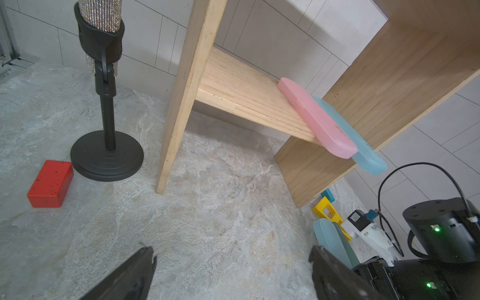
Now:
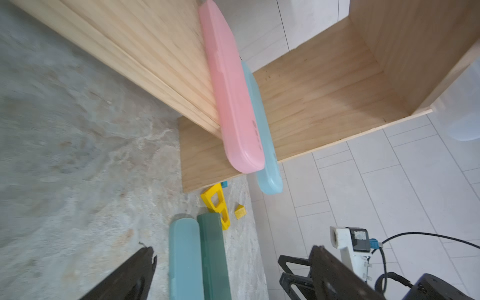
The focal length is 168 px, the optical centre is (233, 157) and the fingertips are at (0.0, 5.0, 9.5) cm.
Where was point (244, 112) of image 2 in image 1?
[327, 121]
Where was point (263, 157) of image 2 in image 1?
[354, 144]
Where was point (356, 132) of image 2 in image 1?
[446, 92]
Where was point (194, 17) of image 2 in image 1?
[278, 91]
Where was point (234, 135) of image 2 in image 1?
[327, 135]
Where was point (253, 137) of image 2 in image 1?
[340, 134]
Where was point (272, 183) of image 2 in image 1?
[373, 162]
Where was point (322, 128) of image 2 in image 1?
[406, 106]
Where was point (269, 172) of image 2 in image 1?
[365, 154]
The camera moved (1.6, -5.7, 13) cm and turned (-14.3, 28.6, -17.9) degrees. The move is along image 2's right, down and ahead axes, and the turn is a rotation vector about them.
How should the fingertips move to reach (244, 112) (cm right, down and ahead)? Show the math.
Same point in image 1: (327, 121)
Lens distortion: small, but non-square pixels can throw off triangulation
Depth ≈ 18.8 cm
Right of the camera ≈ 1.3 cm
Down from the camera ≈ -4.7 cm
From the fingertips = (right, down, depth) − fingertips = (1.3, -4.7, 18.8) − (0.0, 5.0, 9.5) = (1.3, -9.7, 9.3) cm
Between the fingers? no
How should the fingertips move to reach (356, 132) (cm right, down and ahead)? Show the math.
Same point in image 1: (446, 92)
Lens distortion: small, but non-square pixels can throw off triangulation
Depth ≈ 25.0 cm
Right of the camera ≈ 18.4 cm
Down from the camera ≈ -3.5 cm
From the fingertips = (right, down, depth) − fingertips = (18.4, -3.5, 25.0) − (0.0, 5.0, 9.5) = (18.4, -8.5, 15.5) cm
Between the fingers? no
